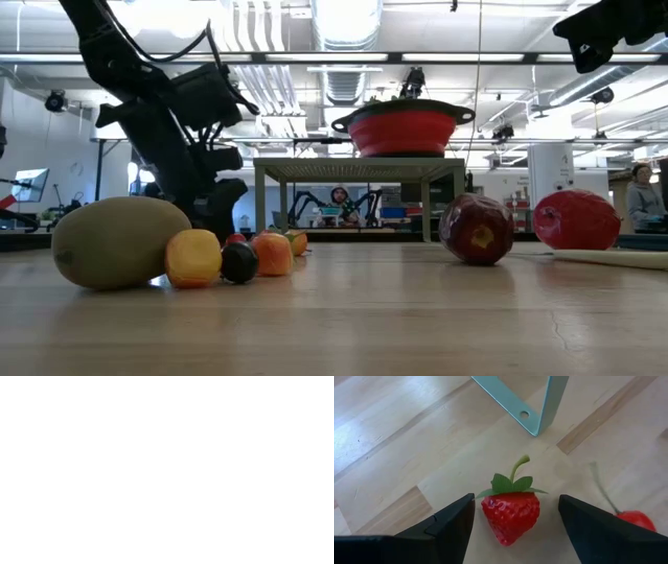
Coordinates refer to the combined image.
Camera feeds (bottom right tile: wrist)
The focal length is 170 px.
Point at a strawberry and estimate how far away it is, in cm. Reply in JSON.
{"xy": [511, 512], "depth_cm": 8.3}
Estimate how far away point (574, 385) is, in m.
0.135
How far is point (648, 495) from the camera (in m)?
0.107
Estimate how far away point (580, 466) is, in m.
0.115
